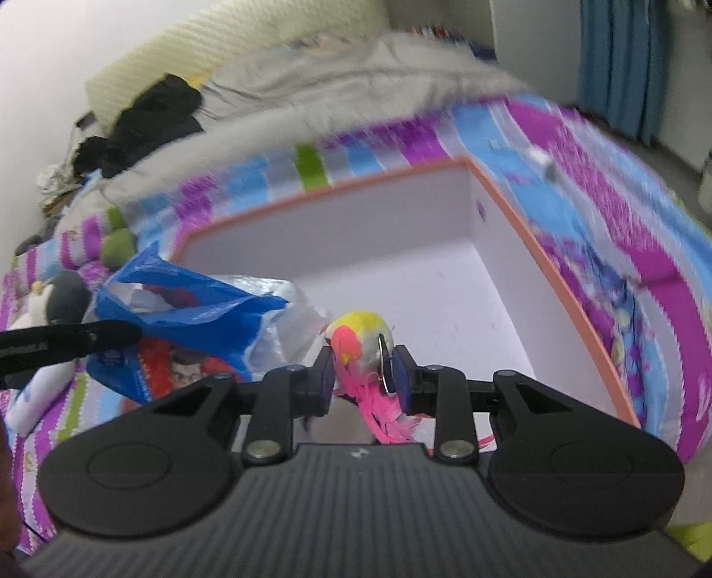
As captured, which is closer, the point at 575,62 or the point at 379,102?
the point at 379,102

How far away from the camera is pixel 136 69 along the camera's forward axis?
127.6 cm

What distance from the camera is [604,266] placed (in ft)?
0.995

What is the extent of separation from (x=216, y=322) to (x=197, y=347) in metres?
0.021

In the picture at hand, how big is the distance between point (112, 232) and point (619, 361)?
0.913 m

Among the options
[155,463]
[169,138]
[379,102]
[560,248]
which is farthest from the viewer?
[169,138]

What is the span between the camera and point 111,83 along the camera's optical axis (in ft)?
4.134

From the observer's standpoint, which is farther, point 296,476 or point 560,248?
point 560,248

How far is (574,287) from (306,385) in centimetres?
27.4

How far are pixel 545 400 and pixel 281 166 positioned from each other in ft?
1.978

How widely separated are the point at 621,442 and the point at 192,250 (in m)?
0.409

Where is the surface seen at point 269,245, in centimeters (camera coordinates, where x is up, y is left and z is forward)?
(3.6, 10.9, 38.1)

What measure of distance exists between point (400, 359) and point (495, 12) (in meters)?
1.872

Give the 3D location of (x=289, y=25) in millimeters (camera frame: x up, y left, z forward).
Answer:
(1356, 388, 1382)

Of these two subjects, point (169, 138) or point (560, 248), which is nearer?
point (560, 248)

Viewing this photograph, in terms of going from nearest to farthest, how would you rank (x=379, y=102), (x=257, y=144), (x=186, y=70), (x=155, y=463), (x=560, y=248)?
(x=155, y=463) < (x=560, y=248) < (x=257, y=144) < (x=379, y=102) < (x=186, y=70)

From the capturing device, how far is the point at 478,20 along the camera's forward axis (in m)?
1.328

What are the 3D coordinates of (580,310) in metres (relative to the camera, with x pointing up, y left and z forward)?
(-0.022, -0.133, 0.169)

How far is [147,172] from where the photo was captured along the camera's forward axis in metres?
0.649

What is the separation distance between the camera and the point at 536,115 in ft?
1.680

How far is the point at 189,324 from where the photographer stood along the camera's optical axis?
0.163 m

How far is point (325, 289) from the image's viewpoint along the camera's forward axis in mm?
402

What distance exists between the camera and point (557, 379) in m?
0.213
